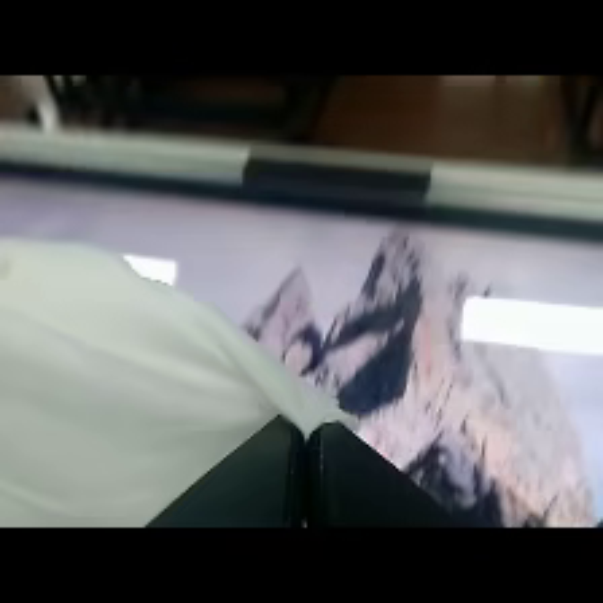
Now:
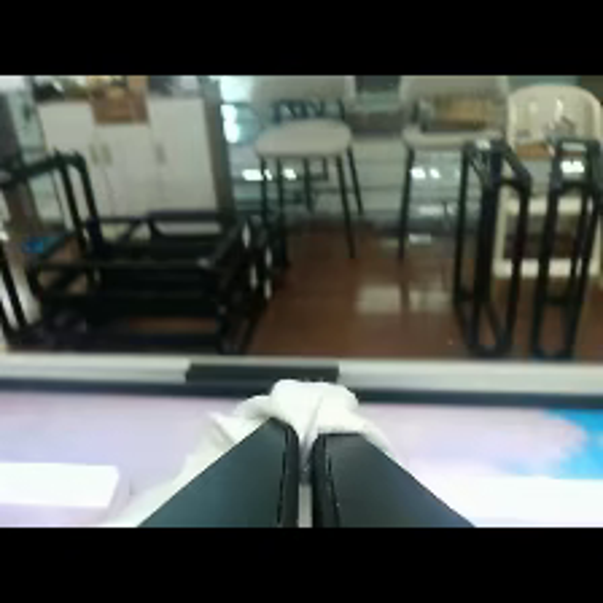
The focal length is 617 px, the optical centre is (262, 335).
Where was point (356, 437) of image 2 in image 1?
on the gripper
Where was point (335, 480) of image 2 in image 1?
on the gripper
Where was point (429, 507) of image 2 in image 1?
on the gripper
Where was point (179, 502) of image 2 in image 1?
on the gripper
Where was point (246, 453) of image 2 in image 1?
on the gripper
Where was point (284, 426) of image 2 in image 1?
on the gripper
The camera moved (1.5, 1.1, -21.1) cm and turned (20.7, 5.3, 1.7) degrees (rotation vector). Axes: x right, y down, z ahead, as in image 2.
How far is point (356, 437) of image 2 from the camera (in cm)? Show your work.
Match in image 1: it moves with the camera, so can't triangulate
Depth ≈ 14.2 cm
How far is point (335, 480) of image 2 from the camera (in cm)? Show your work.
Match in image 1: it moves with the camera, so can't triangulate
Depth ≈ 12.1 cm
